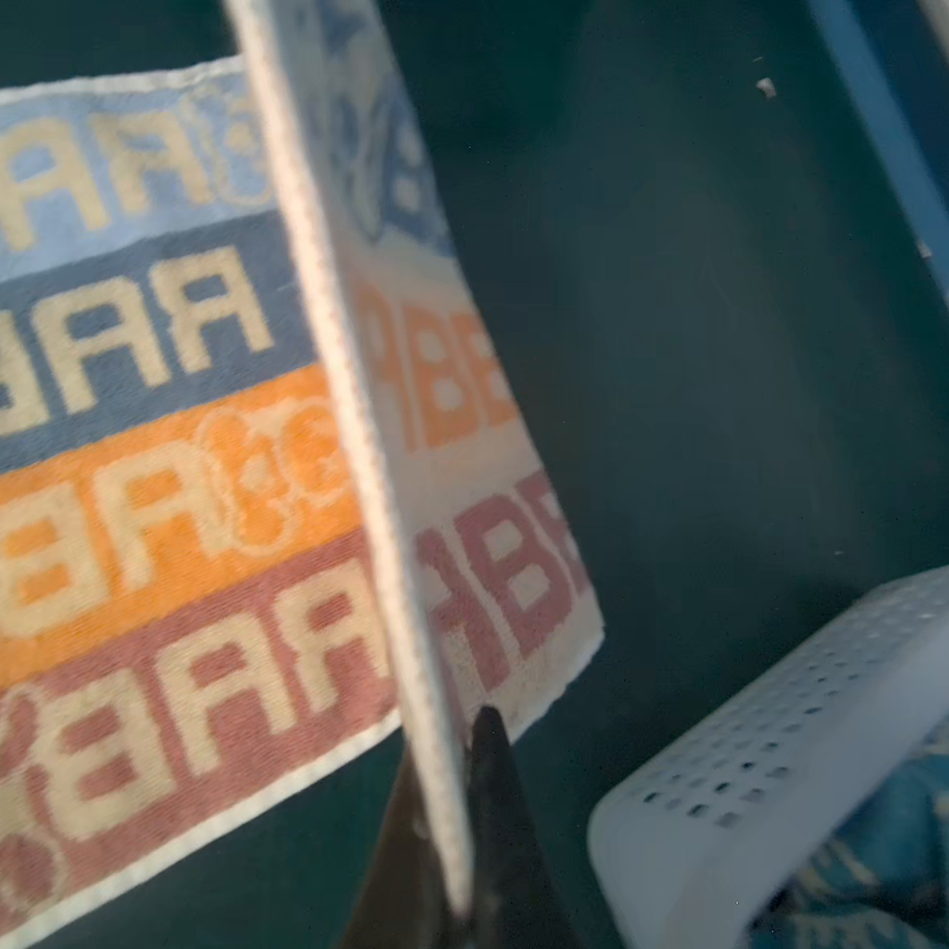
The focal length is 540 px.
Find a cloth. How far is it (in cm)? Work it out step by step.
Position in the image: (29, 623)
Endpoints: (27, 89), (143, 878)
Span in the image = sqrt((143 - 27)^2 + (878 - 89)^2) = 797 px
True span: about 26.6 cm
Depth = focal length * true span / span in the image = 540 * 26.6 / 797 = 18.0 cm
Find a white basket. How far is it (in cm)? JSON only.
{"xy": [870, 706], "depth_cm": 13.1}
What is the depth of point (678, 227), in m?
0.27
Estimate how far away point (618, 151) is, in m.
0.27
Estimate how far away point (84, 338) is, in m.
0.20
